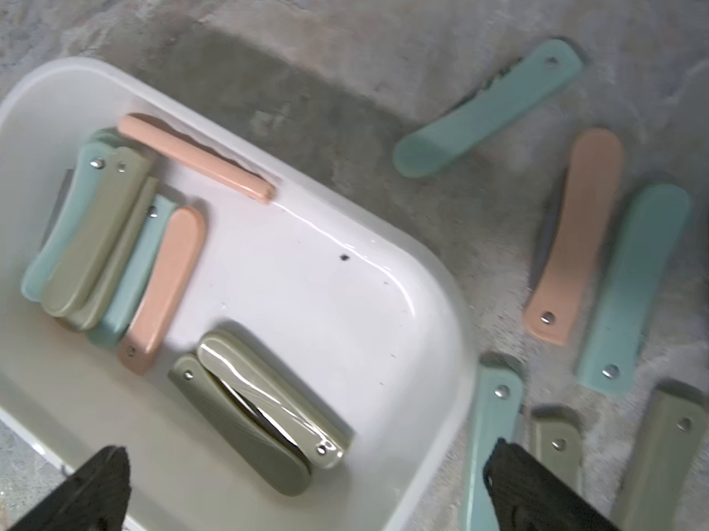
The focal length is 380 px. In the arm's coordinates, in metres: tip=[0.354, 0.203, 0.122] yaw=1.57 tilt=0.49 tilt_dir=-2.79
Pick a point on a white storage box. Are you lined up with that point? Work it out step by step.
White storage box: at (361, 319)
Going straight down, the gripper lands at: (341, 348)
Offset right in the image ≈ 0.011 m
Offset up in the image ≈ 0.015 m
Image right, in the arm's axes = (cos(yaw), sin(yaw)) = (cos(1.57), sin(1.57)) = (0.001, 1.000)
Image up, in the arm's axes = (-sin(yaw), cos(yaw)) = (-1.000, 0.001)
Move = offset right × image right + offset up × image up = 0.011 × (0.001, 1.000) + 0.015 × (-1.000, 0.001) = (-0.015, 0.011) m
Target = tip + move = (0.354, 0.203) + (-0.015, 0.011) = (0.339, 0.214) m
Distance to move = √((-0.015)² + 0.011²) = 0.019 m
Lined up (within 0.02 m)? 0.019 < 0.02, so yes
